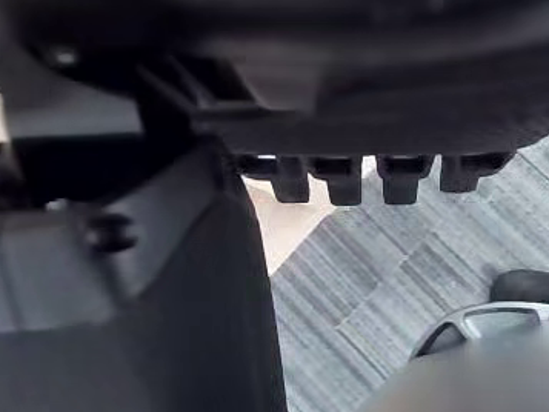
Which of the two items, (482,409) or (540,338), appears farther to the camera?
(540,338)

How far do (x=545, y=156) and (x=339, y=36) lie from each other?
22.26 inches

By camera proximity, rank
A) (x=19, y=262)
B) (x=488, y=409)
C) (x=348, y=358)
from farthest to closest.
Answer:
(x=348, y=358)
(x=488, y=409)
(x=19, y=262)

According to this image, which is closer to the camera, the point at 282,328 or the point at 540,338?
the point at 540,338

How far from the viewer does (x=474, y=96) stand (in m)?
0.057

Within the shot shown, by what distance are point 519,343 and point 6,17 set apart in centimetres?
9.8

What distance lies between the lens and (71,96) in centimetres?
5.5

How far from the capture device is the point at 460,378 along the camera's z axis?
0.078 metres

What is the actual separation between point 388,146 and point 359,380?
0.563 metres

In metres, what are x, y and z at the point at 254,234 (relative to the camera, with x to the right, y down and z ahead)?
(-0.003, 0.004, 0.068)

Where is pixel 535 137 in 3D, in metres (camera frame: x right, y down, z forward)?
(0.044, -0.012, 0.074)

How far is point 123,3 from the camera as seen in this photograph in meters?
0.050

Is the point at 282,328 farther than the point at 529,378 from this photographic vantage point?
Yes

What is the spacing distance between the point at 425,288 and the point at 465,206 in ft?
0.373

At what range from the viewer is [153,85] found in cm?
5.8

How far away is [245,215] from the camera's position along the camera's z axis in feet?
0.212

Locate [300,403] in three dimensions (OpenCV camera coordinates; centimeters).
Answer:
(3.3, 26.7, 60.3)

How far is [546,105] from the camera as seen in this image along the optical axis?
5.7cm

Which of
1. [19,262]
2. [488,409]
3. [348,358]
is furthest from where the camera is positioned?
[348,358]

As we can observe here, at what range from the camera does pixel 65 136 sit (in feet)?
0.183

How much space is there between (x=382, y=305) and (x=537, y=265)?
196 millimetres

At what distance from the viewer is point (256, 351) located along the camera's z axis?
63 mm

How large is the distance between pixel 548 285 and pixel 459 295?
0.104 metres
